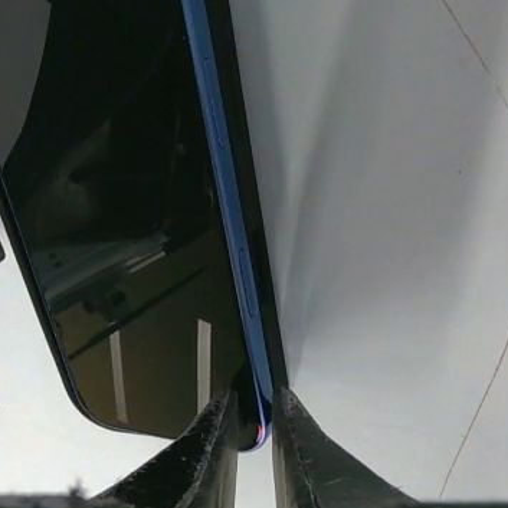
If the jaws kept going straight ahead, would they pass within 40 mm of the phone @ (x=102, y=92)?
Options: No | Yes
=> No
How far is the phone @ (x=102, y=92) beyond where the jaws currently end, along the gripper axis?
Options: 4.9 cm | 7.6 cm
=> 4.9 cm
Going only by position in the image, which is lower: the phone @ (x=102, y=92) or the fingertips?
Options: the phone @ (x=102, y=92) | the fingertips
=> the fingertips
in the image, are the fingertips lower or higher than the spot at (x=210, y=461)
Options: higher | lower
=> higher
